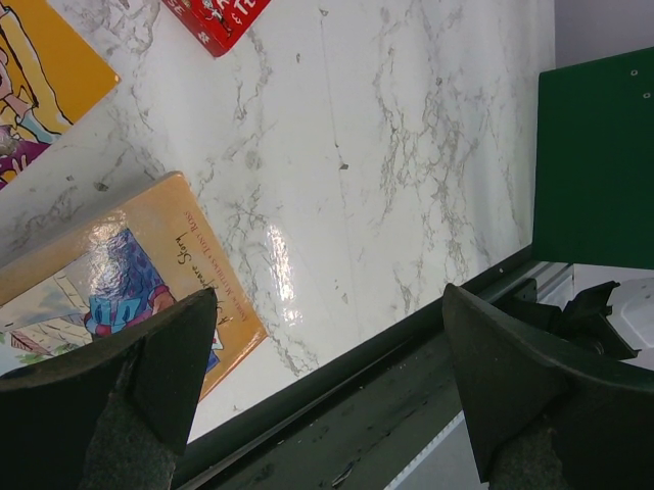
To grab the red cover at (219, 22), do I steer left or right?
Left
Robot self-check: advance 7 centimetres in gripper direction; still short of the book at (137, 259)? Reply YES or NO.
NO
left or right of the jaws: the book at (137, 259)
Left
